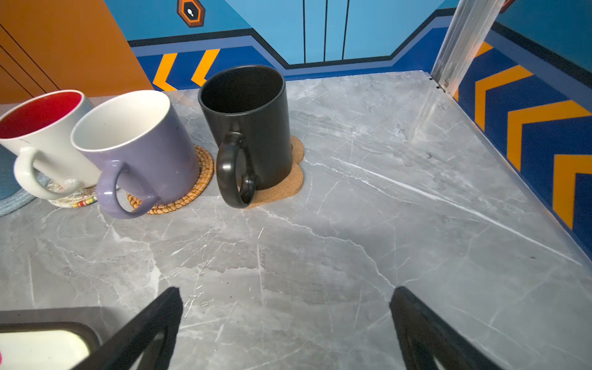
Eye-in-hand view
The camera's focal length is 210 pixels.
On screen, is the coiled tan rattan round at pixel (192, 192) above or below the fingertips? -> Above
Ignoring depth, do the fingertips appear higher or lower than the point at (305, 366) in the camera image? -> Higher
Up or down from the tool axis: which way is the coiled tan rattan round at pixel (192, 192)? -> Down
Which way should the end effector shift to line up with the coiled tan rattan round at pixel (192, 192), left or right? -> Left
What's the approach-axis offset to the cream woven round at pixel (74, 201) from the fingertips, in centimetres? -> 15.4 centimetres
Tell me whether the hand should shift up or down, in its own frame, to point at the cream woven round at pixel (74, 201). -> Down
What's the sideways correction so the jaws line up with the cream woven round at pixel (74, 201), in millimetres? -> Left by 257 millimetres
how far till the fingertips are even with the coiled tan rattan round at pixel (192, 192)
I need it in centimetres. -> 15.4 centimetres
